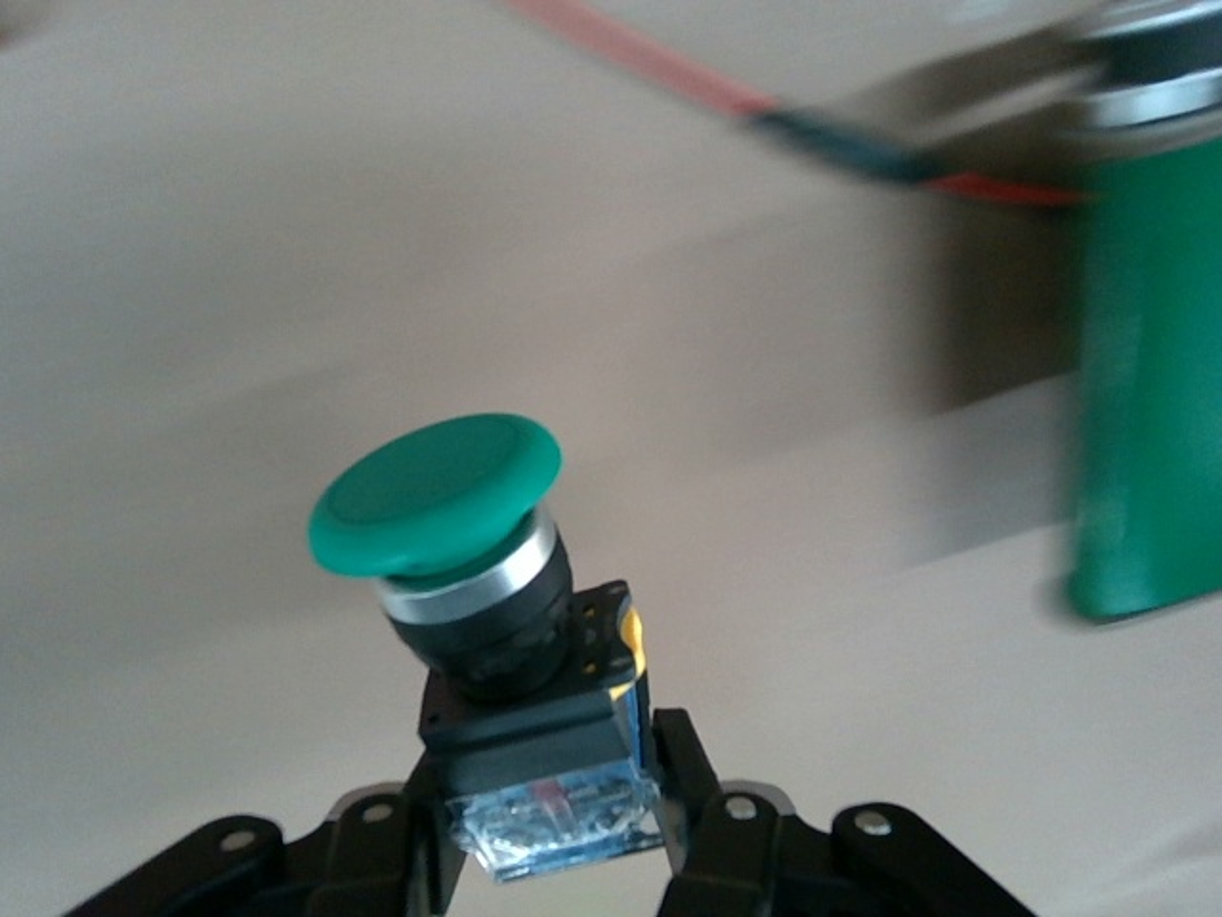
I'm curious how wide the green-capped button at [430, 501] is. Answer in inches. 1.5 inches.
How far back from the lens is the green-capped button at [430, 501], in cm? 10.1 centimeters.
